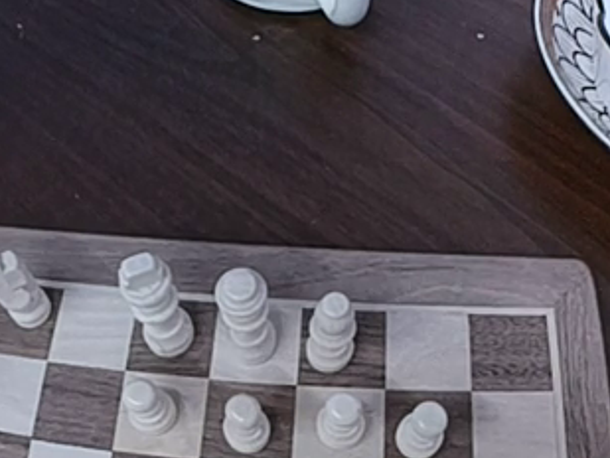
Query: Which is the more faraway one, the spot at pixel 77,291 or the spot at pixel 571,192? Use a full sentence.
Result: In this photo, of the spot at pixel 77,291 and the spot at pixel 571,192, the more distant one is the spot at pixel 571,192.
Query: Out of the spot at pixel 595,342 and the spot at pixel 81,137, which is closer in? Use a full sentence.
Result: In this photo, of the spot at pixel 595,342 and the spot at pixel 81,137, the one closer to the camera is the spot at pixel 595,342.
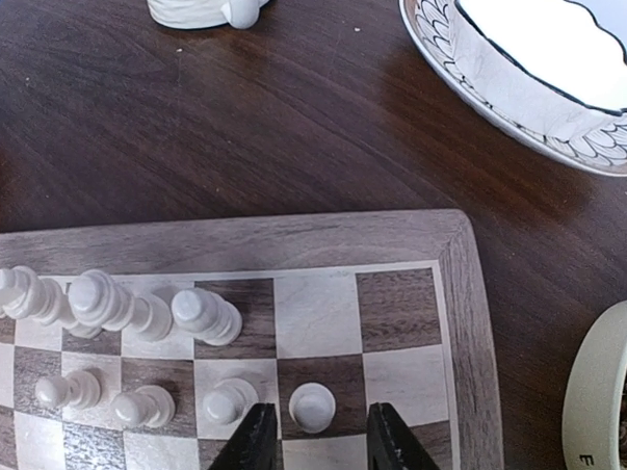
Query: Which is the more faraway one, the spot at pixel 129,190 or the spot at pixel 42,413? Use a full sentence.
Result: In this photo, of the spot at pixel 129,190 and the spot at pixel 42,413, the more distant one is the spot at pixel 129,190.
